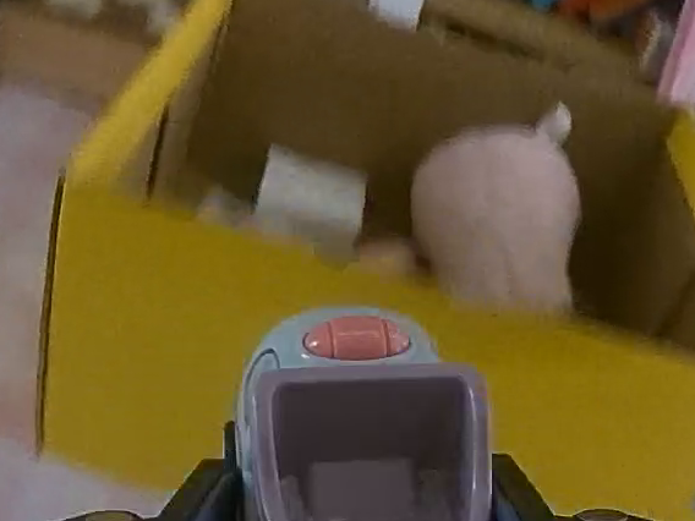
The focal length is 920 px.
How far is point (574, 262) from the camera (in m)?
0.477
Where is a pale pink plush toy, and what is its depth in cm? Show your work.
Location: (492, 204)
Edge pixels: (411, 209), (579, 209)
Span in the image = 579 - 411 = 168 px
Physical span: about 7.7 cm
Distance from the camera = focal length * physical span / span in the image = 920 * 7.7 / 168 = 42.2 cm
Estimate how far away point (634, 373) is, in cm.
25.7
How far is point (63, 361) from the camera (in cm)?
27.6
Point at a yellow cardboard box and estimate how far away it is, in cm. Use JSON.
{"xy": [614, 404], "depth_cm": 26.5}
